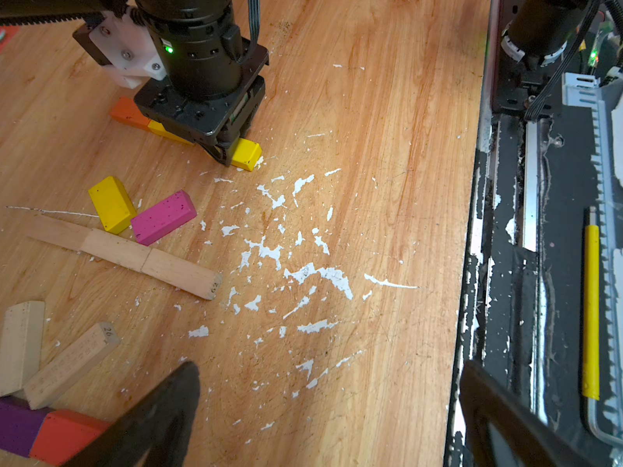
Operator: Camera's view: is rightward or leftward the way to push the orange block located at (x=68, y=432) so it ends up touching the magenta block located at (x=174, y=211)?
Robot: Rightward
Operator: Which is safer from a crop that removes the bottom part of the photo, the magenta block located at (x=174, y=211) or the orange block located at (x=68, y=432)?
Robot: The magenta block
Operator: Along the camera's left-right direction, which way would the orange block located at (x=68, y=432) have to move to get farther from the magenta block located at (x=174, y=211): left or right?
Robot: Left
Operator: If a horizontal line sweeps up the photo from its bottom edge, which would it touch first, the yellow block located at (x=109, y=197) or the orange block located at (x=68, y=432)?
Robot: The orange block
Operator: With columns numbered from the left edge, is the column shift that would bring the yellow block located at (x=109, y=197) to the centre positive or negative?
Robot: Positive
